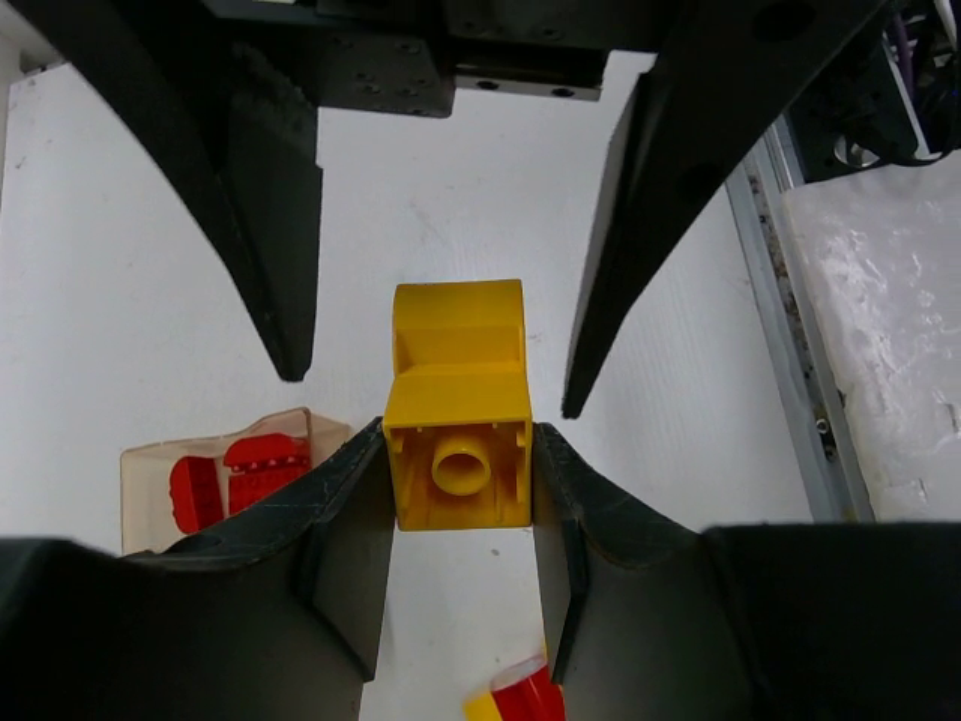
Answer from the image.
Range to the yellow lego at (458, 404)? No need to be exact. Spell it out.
Five inches.
